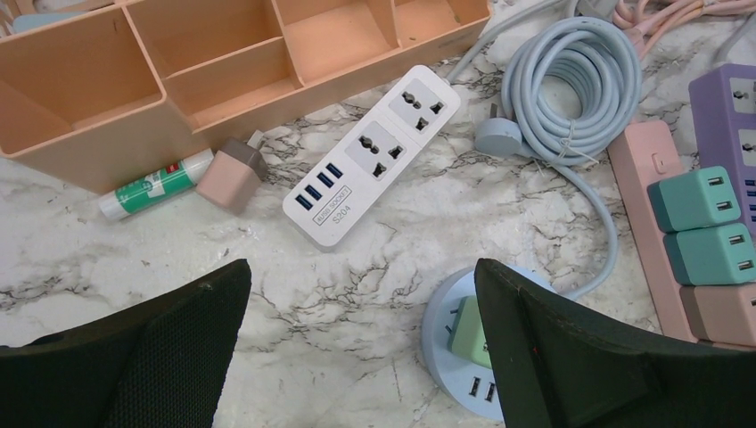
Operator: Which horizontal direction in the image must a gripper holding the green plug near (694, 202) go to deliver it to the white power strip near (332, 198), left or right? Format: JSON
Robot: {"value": "left"}
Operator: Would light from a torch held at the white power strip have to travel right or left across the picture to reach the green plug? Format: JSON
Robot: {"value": "right"}
